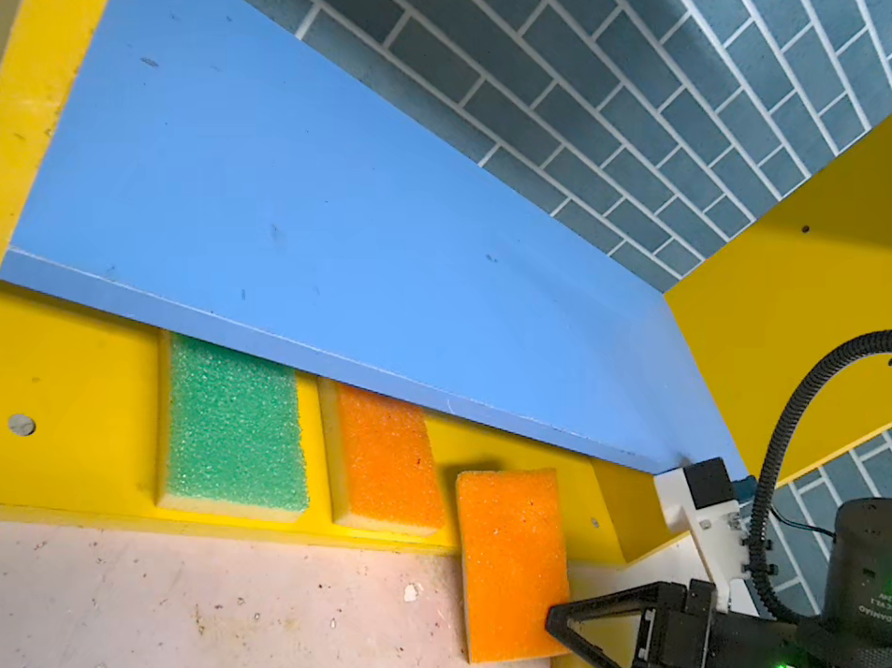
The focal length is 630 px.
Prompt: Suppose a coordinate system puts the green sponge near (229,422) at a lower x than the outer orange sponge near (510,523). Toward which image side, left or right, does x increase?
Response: right

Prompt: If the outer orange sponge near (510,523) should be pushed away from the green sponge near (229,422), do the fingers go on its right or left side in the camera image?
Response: left

